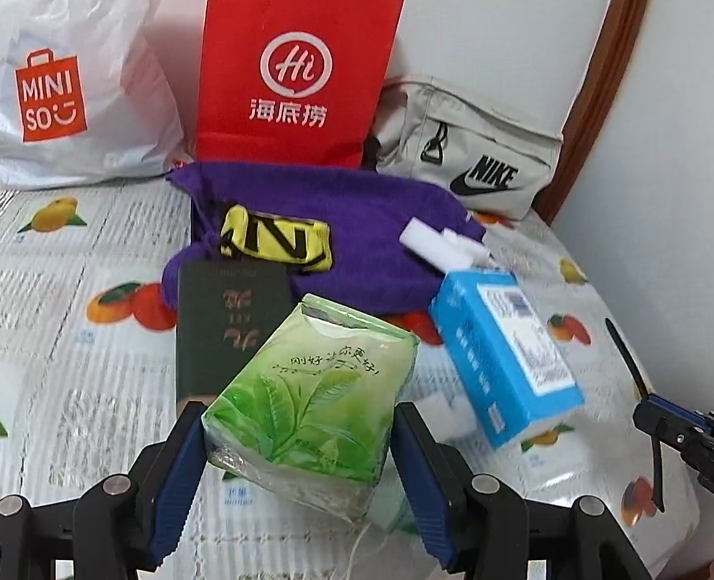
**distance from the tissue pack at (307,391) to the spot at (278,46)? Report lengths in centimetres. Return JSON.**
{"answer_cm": 41.7}

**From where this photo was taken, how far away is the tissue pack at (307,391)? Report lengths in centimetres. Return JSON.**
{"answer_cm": 11.2}

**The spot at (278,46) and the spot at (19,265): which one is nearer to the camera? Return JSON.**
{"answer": "spot at (19,265)"}

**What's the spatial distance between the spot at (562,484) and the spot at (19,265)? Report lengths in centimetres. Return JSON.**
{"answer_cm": 54.9}

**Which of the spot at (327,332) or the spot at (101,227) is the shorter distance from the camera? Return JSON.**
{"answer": "spot at (327,332)"}

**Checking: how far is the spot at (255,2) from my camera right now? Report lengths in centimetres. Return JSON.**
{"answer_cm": 33.1}

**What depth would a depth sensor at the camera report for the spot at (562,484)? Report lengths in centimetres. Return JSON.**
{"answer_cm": 27.9}

